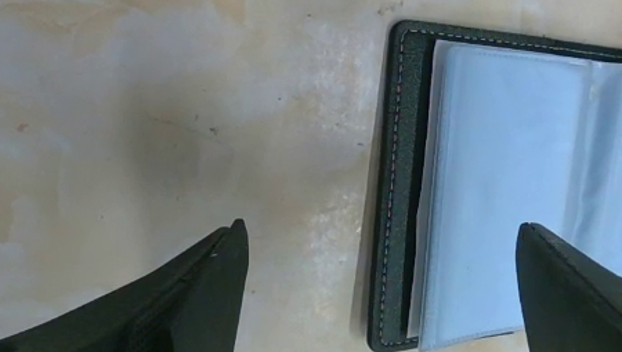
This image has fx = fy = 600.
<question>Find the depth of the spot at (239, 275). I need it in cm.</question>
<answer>14.4 cm.</answer>
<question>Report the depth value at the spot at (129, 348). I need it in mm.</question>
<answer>84 mm.</answer>
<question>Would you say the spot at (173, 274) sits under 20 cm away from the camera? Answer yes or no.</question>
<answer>Yes.</answer>
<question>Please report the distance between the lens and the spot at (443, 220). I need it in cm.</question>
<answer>18.1 cm.</answer>
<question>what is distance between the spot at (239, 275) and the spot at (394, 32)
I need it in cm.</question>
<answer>8.3 cm.</answer>
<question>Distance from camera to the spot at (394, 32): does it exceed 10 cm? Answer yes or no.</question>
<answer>Yes.</answer>
